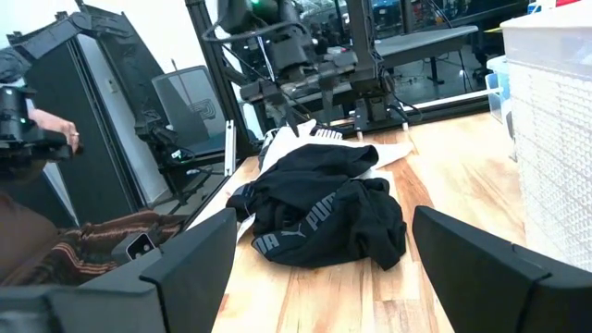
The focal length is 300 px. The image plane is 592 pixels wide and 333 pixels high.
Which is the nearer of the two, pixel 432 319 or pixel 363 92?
pixel 432 319

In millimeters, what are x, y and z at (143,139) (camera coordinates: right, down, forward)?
(-447, -80, 839)

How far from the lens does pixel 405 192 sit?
460 mm

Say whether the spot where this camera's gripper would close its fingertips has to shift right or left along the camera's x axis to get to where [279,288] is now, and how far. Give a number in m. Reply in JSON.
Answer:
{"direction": "left", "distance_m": 0.039}

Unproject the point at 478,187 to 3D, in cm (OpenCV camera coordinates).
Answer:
(24.5, 2.7, 42.4)

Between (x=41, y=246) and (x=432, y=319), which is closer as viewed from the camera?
(x=432, y=319)

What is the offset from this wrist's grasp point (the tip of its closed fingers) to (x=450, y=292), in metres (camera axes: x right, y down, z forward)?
(0.031, 0.017, -0.023)

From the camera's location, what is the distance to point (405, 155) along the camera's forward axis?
1.883 ft

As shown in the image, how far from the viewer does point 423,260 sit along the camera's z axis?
0.329ft

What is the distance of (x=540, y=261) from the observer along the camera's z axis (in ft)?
0.221

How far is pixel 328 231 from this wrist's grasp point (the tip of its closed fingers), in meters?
0.235

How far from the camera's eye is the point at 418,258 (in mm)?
330

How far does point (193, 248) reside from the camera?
7.4 cm

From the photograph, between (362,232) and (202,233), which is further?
(362,232)

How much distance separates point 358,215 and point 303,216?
7.8cm

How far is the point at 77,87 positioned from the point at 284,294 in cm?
228.7

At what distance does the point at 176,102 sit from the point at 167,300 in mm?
2855

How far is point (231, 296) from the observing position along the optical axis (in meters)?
0.349

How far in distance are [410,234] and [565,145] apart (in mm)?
223

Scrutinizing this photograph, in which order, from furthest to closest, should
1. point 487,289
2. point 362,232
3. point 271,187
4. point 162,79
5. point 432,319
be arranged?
point 162,79, point 271,187, point 362,232, point 432,319, point 487,289

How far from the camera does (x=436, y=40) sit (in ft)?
3.502

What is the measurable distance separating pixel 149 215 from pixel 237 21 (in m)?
0.497

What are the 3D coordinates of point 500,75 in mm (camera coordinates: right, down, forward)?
(307, -145, 470)

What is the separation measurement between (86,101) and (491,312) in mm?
2473

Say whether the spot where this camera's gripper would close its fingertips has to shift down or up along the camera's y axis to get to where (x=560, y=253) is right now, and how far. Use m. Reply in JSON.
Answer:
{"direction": "down", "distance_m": 0.039}

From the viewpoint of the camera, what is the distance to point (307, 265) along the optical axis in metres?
0.346

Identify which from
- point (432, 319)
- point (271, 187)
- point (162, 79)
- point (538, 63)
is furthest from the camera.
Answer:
point (162, 79)
